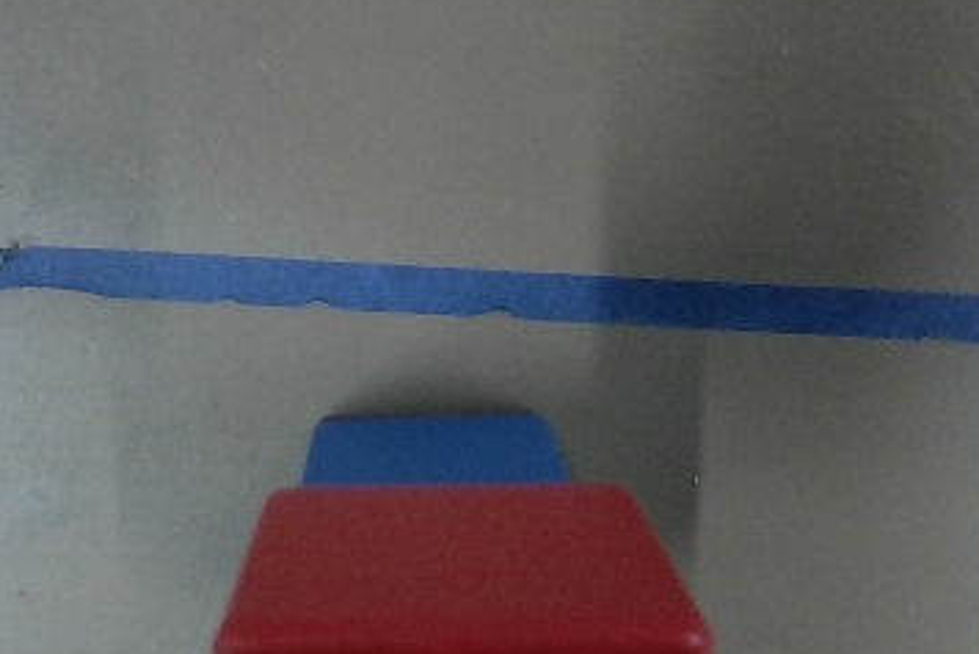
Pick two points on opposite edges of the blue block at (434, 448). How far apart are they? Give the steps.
Physical size ~ 4.8 cm
Opposite edges: (310, 448), (558, 448)
Apparent size = 558 - 310 = 248 px
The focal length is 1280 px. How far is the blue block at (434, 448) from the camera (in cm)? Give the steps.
Depth = focal length * physical size / apparent size = 1280 * 4.8 / 248 = 24.8 cm
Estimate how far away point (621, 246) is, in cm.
25.1
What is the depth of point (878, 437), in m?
0.260
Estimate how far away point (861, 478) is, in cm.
26.2
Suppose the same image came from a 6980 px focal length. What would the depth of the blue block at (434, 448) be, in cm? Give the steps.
Depth = focal length * physical size / apparent size = 6980 * 4.8 / 248 = 135.1 cm
